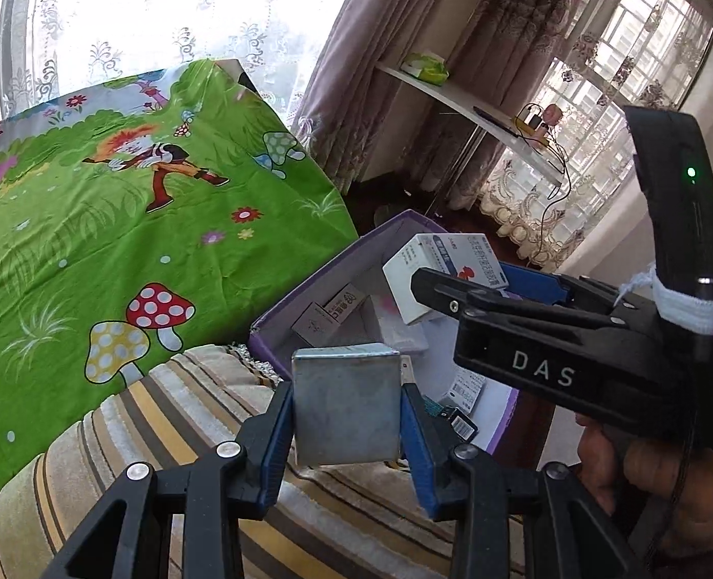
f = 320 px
Q: closer to camera: the spot at pixel x=291, y=198 or the spot at pixel x=386, y=403?
A: The spot at pixel x=386, y=403.
Q: What's the distance between the spot at pixel x=506, y=279 and the spot at pixel x=291, y=198? Round it.
A: 0.27 m.
Q: For this image, determine the depth of the spot at pixel x=508, y=100. Round it.
A: 1.16 m.
Q: Is it the case that the spot at pixel x=458, y=68 lies farther from the camera than the spot at pixel x=163, y=334? Yes or no?
A: Yes.
Q: hey which is further back, the spot at pixel x=331, y=549 or the spot at pixel x=506, y=279
A: The spot at pixel x=506, y=279.
Q: What's the length of the vector from the spot at pixel x=386, y=403 to the spot at pixel x=331, y=549? Round it.
A: 0.06 m.
